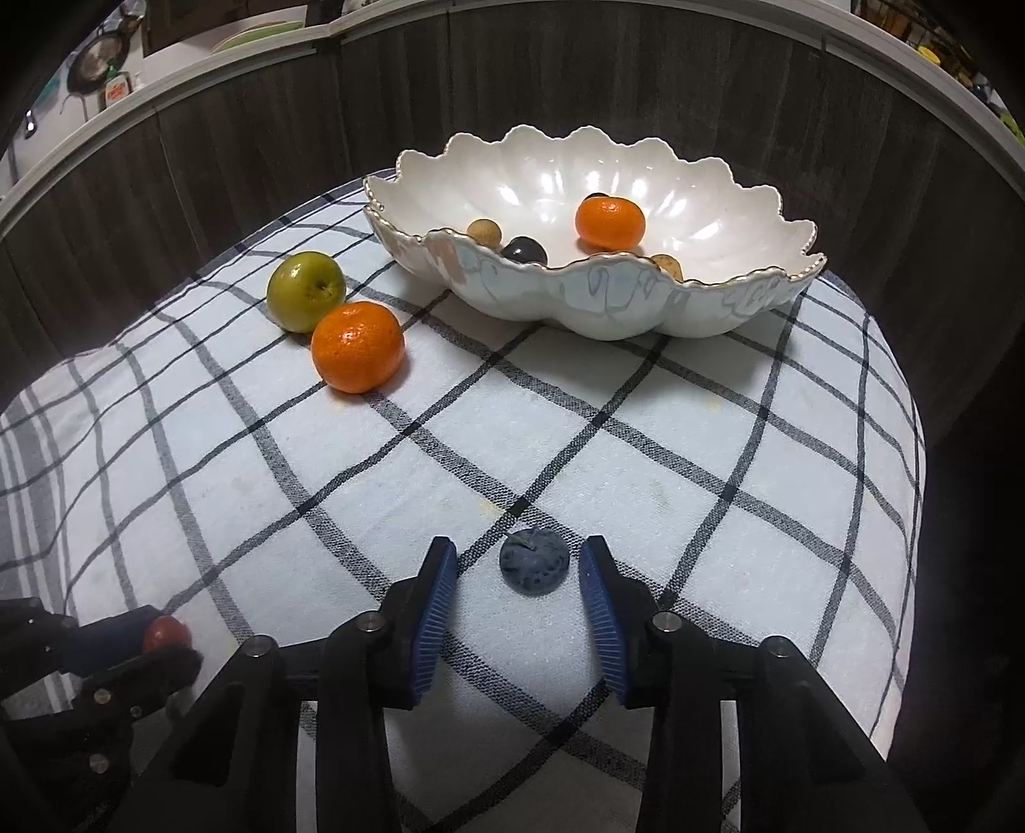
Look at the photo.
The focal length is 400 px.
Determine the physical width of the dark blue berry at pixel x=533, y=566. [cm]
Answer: 2.2 cm
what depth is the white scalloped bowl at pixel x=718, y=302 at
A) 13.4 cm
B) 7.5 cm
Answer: A) 13.4 cm
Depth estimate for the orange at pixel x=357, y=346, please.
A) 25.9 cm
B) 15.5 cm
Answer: B) 15.5 cm
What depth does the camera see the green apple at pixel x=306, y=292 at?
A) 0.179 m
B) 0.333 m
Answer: A) 0.179 m
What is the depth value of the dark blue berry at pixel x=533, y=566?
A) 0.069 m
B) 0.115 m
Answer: B) 0.115 m
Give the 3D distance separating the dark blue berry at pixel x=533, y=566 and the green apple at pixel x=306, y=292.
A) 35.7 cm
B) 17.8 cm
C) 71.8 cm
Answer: B) 17.8 cm
